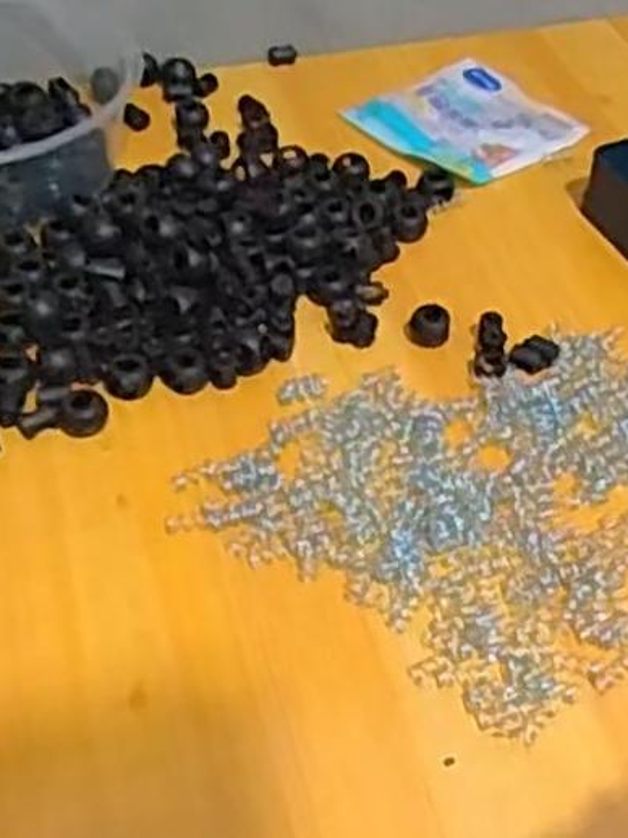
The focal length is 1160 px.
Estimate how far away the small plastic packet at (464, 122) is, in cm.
59.7
